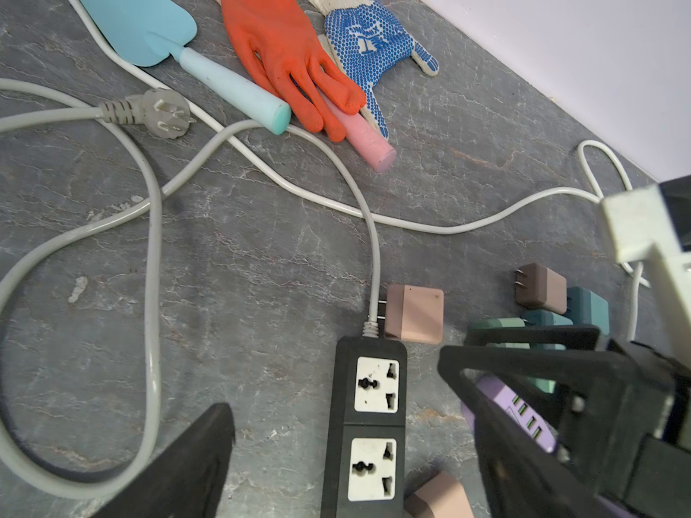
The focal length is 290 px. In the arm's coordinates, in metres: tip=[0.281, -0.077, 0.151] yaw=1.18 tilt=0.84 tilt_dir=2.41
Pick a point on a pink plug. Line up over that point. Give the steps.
Pink plug: pixel (416, 314)
Spot straight below the gripper: (277, 385)
Gap right in the picture ~ 0.102 m
Gap up in the picture ~ 0.049 m
Picture right, in the arm's axes = (cos(yaw), sin(yaw)) = (cos(1.18), sin(1.18)) = (0.381, 0.925)
Picture up, in the arm's axes = (-sin(yaw), cos(yaw)) = (-0.925, 0.381)
Move = gap right * picture right + gap up * picture up = 0.102 * (0.381, 0.925) + 0.049 * (-0.925, 0.381) = (-0.006, 0.113) m
New position = tip + move = (0.281, -0.077) + (-0.006, 0.113) = (0.275, 0.036) m
Distance to move = sqrt((-0.006)**2 + 0.113**2) = 0.113 m
Lined up already (within 0.02 m)? 0.113 >= 0.02, so no
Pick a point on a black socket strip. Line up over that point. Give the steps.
Black socket strip: pixel (372, 419)
Spot straight below the gripper: (277, 385)
Gap right in the picture ~ 0.063 m
Gap up in the picture ~ -0.021 m
Picture right, in the arm's axes = (cos(yaw), sin(yaw)) = (cos(1.18), sin(1.18)) = (0.381, 0.925)
Picture up, in the arm's axes = (-sin(yaw), cos(yaw)) = (-0.925, 0.381)
Move = gap right * picture right + gap up * picture up = 0.063 * (0.381, 0.925) + (-0.021) * (-0.925, 0.381) = (0.043, 0.050) m
New position = tip + move = (0.281, -0.077) + (0.043, 0.050) = (0.324, -0.027) m
Distance to move = sqrt(0.043**2 + 0.050**2) = 0.066 m
Lined up already (within 0.02 m)? 0.066 >= 0.02, so no
